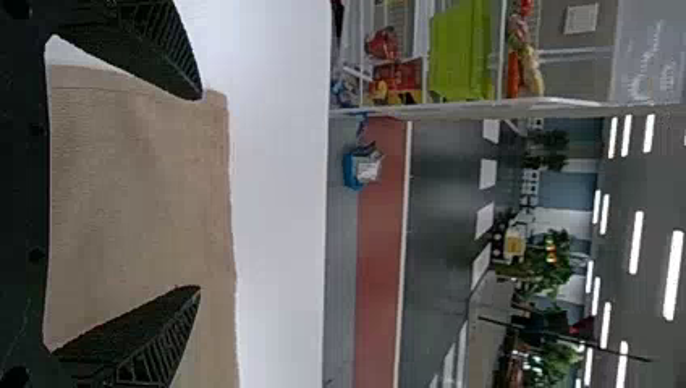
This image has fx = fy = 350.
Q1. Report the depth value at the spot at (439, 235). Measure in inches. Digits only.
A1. 162.5

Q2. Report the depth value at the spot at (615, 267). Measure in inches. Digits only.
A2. 332.3

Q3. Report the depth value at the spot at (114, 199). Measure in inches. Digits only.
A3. 10.7

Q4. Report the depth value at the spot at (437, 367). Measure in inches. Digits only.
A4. 177.3

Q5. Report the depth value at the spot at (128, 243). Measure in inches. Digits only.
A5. 11.2

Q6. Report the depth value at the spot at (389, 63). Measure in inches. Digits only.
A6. 58.8

